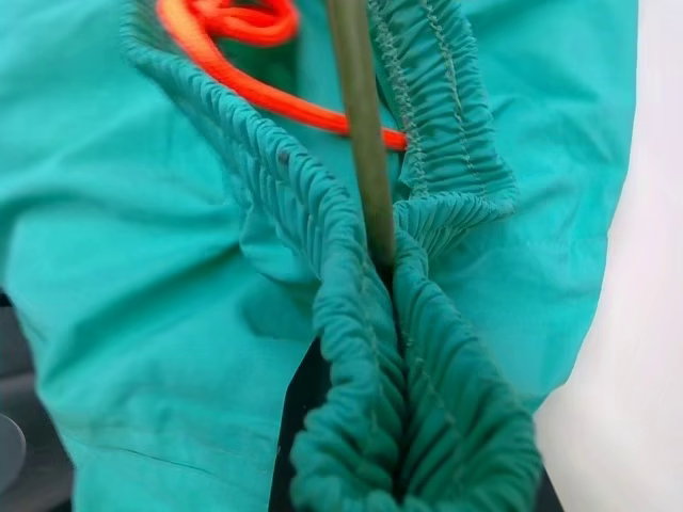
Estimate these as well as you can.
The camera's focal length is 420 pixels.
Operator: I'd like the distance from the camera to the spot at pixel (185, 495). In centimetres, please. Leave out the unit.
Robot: 11.2
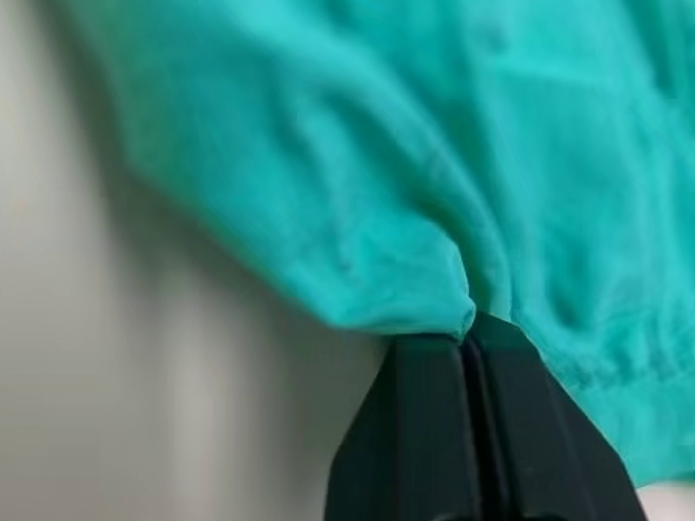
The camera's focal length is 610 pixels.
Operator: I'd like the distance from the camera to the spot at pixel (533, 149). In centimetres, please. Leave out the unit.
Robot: 10.4
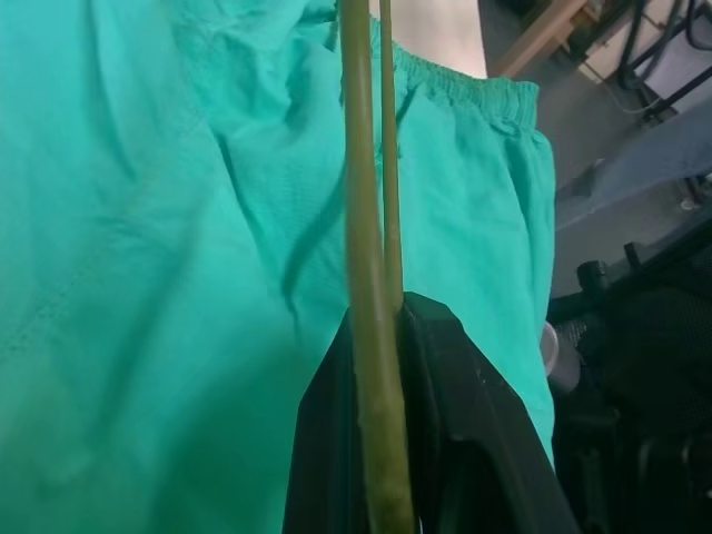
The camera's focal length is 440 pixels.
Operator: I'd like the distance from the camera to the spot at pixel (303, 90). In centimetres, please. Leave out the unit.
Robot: 15.9
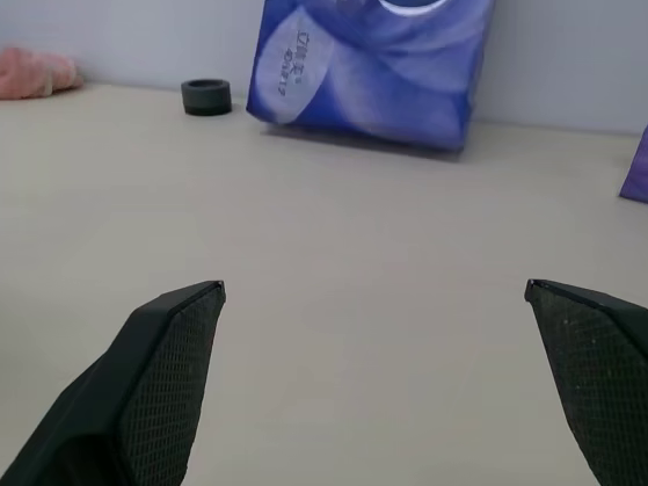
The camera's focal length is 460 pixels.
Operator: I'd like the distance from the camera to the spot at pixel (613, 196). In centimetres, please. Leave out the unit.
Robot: 40.1
